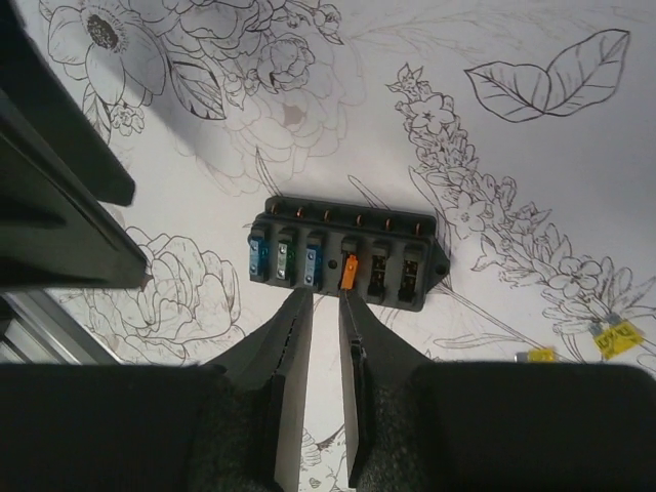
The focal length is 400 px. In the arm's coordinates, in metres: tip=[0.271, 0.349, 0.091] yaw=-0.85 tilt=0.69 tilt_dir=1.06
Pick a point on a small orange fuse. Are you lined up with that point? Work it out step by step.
Small orange fuse: pixel (352, 261)
Going straight down, the gripper lands at: (344, 265)
Offset right in the image ≈ 0.004 m
Offset up in the image ≈ 0.002 m
Image right, in the arm's axes = (cos(yaw), sin(yaw)) = (cos(-0.85), sin(-0.85)) = (0.660, -0.751)
Image up, in the arm's axes = (-sin(yaw), cos(yaw)) = (0.751, 0.660)
Move = offset right × image right + offset up × image up = 0.004 × (0.660, -0.751) + 0.002 × (0.751, 0.660) = (0.004, -0.002) m
New position = tip + move = (0.271, 0.349) + (0.004, -0.002) = (0.275, 0.347) m
Distance to move = √(0.004² + (-0.002)²) = 0.004 m
Lined up (within 0.02 m)? 0.004 < 0.02, so yes
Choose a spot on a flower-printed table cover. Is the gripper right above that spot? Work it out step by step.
Flower-printed table cover: pixel (497, 117)
Going straight down, the gripper lands at: (344, 265)
Offset right in the image ≈ 0.067 m
Offset up in the image ≈ 0.069 m
Image right, in the arm's axes = (cos(yaw), sin(yaw)) = (cos(-0.85), sin(-0.85)) = (0.660, -0.751)
Image up, in the arm's axes = (-sin(yaw), cos(yaw)) = (0.751, 0.660)
Move = offset right × image right + offset up × image up = 0.067 × (0.660, -0.751) + 0.069 × (0.751, 0.660) = (0.096, -0.005) m
New position = tip + move = (0.271, 0.349) + (0.096, -0.005) = (0.367, 0.344) m
Distance to move = √(0.096² + (-0.005)²) = 0.096 m
Lined up (within 0.02 m)? 0.096 ≥ 0.02, so no
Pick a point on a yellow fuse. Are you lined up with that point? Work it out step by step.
Yellow fuse: pixel (620, 337)
Going straight down, the gripper lands at: (344, 265)
Offset right in the image ≈ 0.134 m
Offset up in the image ≈ -0.037 m
Image right, in the arm's axes = (cos(yaw), sin(yaw)) = (cos(-0.85), sin(-0.85)) = (0.660, -0.751)
Image up, in the arm's axes = (-sin(yaw), cos(yaw)) = (0.751, 0.660)
Move = offset right × image right + offset up × image up = 0.134 × (0.660, -0.751) + (-0.037) × (0.751, 0.660) = (0.061, -0.125) m
New position = tip + move = (0.271, 0.349) + (0.061, -0.125) = (0.332, 0.224) m
Distance to move = √(0.061² + (-0.125)²) = 0.139 m
Lined up (within 0.02 m)? 0.139 ≥ 0.02, so no
